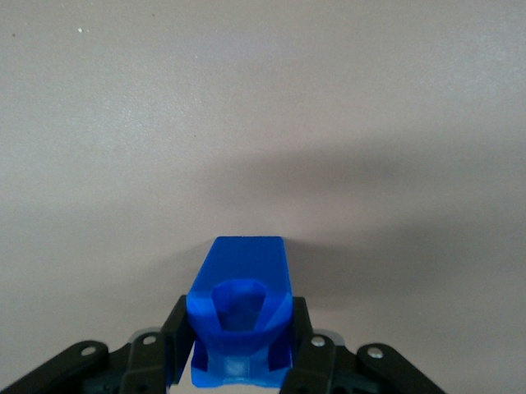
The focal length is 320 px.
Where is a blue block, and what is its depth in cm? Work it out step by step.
Pixel: (240, 295)
Edge pixels: (187, 311), (292, 311)
Span in pixels = 292 - 187 = 105 px
True span ≈ 4.4 cm
Distance = focal length * true span / span in pixels = 320 * 4.4 / 105 = 13.4 cm
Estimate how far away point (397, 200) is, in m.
0.207
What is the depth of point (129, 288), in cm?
22.0
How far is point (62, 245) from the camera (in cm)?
21.5
